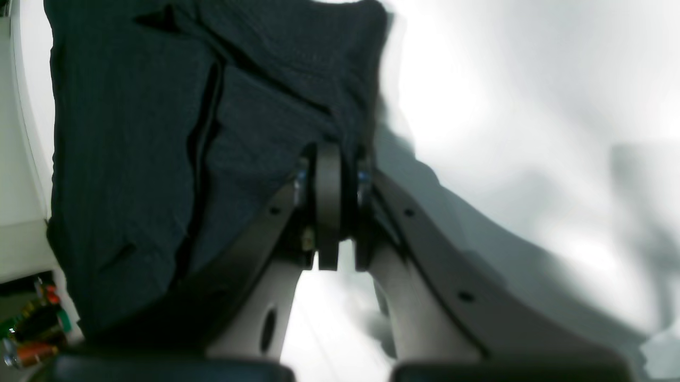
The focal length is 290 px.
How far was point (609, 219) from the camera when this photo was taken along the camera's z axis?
0.088 m

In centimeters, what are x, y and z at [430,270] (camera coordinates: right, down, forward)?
(1.9, 1.7, 6.3)

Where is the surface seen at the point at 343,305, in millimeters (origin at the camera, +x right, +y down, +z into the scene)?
(1, 58, 146)

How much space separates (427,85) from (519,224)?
0.061 m

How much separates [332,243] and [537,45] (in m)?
0.091

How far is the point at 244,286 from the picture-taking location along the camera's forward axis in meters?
0.058

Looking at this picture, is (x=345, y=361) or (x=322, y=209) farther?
(x=345, y=361)

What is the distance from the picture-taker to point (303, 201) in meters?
0.092

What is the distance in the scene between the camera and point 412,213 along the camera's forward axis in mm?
85

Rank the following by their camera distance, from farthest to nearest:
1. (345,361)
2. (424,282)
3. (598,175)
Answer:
(345,361)
(598,175)
(424,282)

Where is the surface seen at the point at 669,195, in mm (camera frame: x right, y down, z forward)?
(91, 1, 79)

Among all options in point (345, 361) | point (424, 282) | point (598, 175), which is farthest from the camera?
point (345, 361)

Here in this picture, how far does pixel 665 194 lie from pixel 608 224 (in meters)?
0.015

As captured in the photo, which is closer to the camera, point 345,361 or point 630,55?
point 630,55

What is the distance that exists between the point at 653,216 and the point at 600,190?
0.046ft

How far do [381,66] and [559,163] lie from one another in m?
0.072

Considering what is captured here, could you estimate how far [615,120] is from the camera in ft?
0.273

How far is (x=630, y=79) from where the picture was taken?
8.0 cm

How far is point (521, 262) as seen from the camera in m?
0.104

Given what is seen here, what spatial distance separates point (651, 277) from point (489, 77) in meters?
0.078

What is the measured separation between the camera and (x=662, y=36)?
0.075 m

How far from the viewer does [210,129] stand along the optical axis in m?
0.180

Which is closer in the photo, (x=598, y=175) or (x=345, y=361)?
(x=598, y=175)
